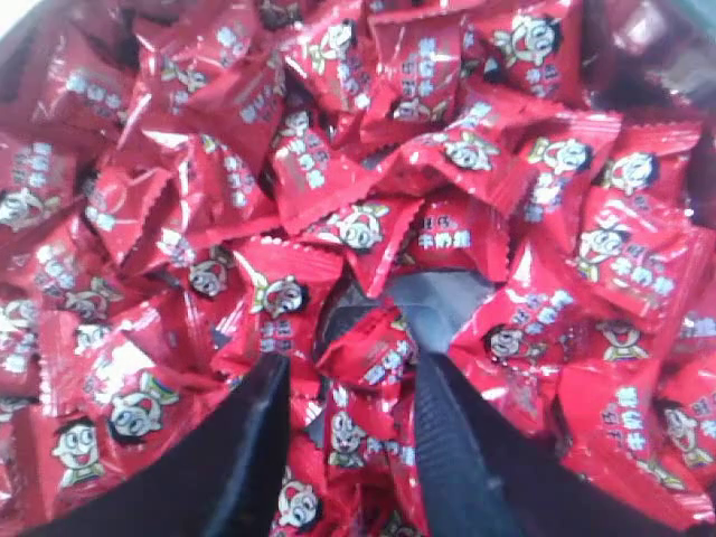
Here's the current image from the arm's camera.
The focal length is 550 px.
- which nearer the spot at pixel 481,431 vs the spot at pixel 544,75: The spot at pixel 481,431
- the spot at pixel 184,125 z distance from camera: 153 millimetres
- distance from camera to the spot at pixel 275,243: 148 millimetres
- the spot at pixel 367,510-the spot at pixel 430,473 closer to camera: The spot at pixel 430,473
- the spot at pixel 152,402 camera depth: 131 millimetres
